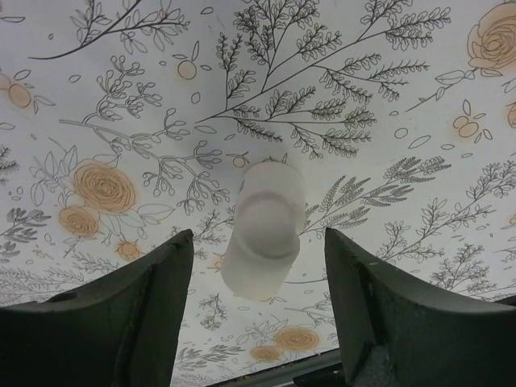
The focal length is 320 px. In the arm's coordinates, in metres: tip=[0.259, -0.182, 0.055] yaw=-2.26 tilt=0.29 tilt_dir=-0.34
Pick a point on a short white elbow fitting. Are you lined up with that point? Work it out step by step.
Short white elbow fitting: at (262, 230)
Where the gripper would land: (258, 236)
Error right in the picture ≈ 0.001 m
Error up in the picture ≈ 0.005 m
Picture right, in the arm's axes = (cos(yaw), sin(yaw)) = (cos(-2.26), sin(-2.26)) = (-0.636, -0.772)
Picture up, in the arm's axes = (-sin(yaw), cos(yaw)) = (0.772, -0.636)
Move = error right × picture right + error up × picture up = 0.001 × (-0.636, -0.772) + 0.005 × (0.772, -0.636) = (0.003, -0.004) m
Target = tip + move = (0.259, -0.182) + (0.003, -0.004) = (0.262, -0.186) m
Distance to move = √(0.003² + (-0.004)²) = 0.005 m
Lined up (within 0.02 m)? 0.005 < 0.02, so yes
